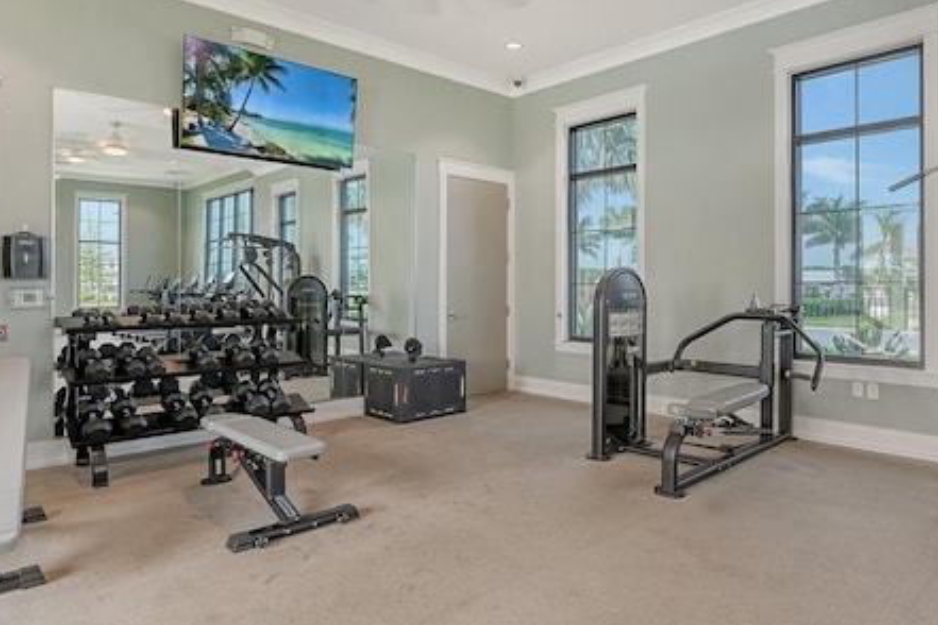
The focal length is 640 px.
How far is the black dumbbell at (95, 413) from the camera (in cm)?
446.1
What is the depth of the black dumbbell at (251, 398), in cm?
507.8
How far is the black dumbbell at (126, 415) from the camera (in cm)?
460.5
